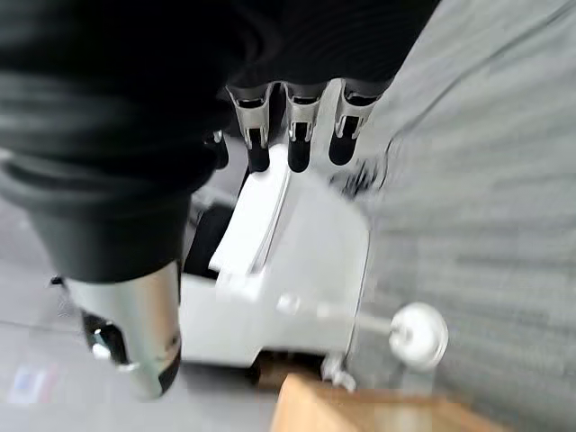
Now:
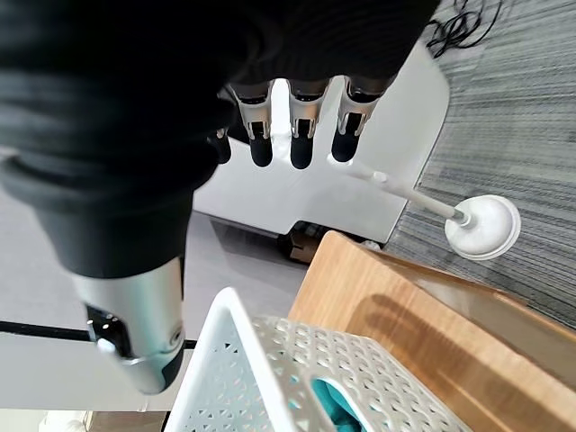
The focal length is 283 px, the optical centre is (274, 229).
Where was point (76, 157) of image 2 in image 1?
on the gripper
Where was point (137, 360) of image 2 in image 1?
on the gripper
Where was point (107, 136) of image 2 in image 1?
on the gripper
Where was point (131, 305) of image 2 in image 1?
on the gripper
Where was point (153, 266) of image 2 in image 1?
on the gripper
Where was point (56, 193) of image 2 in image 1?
on the gripper
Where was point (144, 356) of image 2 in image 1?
on the gripper
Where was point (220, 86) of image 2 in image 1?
on the gripper
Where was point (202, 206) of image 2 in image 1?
hidden
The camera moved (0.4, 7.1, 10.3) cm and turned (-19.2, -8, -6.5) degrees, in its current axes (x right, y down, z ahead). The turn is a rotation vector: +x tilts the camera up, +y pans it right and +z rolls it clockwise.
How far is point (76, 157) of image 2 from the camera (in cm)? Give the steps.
Same point in image 1: it moves with the camera, so can't triangulate
Depth: about 5.0 cm
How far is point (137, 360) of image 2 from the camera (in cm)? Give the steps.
Same point in image 1: it moves with the camera, so can't triangulate
Depth: about 7.5 cm
